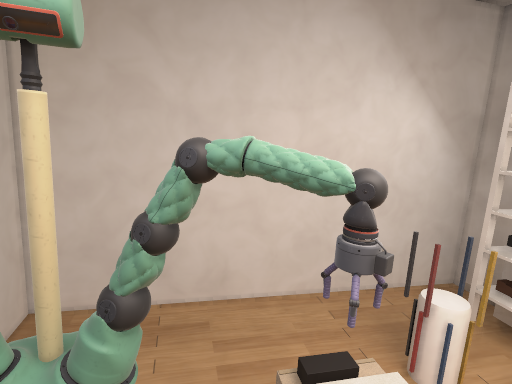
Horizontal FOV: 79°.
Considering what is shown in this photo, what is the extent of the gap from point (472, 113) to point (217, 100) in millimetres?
2643

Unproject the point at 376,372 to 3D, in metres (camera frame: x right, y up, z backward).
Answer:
(0.593, -0.889, -1.523)

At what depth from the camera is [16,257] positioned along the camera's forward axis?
236.3cm

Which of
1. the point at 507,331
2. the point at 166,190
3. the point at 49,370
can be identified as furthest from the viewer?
the point at 507,331

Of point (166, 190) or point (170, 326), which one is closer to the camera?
point (166, 190)

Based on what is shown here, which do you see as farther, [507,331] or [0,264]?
[507,331]

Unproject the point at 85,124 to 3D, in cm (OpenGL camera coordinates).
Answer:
(-132.0, 52.2, -239.4)

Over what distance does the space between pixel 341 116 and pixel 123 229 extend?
7.165 ft

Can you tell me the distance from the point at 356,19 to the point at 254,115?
49.10 inches

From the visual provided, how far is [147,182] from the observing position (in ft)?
8.478

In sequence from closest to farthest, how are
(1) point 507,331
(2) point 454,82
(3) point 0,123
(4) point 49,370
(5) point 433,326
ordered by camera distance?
(4) point 49,370
(5) point 433,326
(3) point 0,123
(1) point 507,331
(2) point 454,82

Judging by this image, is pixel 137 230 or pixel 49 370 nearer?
pixel 137 230

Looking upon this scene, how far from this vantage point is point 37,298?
2.318 ft

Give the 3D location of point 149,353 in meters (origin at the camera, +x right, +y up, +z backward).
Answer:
(-0.755, -1.144, -2.192)

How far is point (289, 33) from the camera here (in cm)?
262.3

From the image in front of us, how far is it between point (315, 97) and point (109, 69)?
1.709 m

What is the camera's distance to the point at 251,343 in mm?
2359

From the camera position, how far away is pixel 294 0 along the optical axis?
2581 millimetres

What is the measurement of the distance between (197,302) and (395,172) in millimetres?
2321

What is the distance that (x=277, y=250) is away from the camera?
117.56 inches

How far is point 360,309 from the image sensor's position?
9.589 ft

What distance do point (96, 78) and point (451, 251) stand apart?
12.873 ft

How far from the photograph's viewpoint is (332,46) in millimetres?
2730
